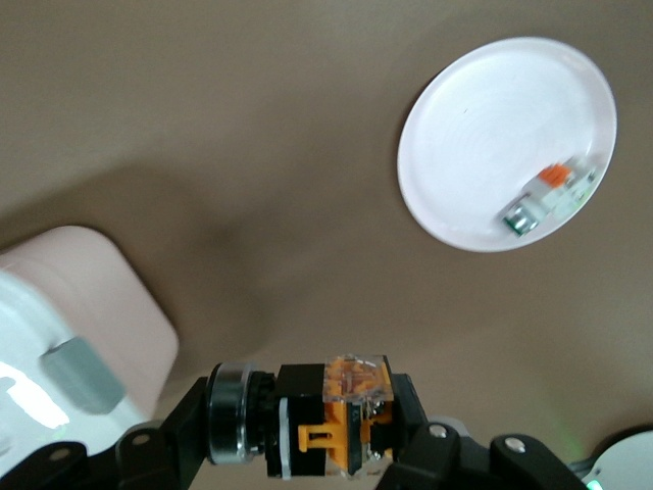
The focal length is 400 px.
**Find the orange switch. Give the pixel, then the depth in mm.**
x=332, y=419, 132mm

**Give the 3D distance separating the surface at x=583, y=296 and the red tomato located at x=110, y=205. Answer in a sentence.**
I don't see any red tomato in this image.

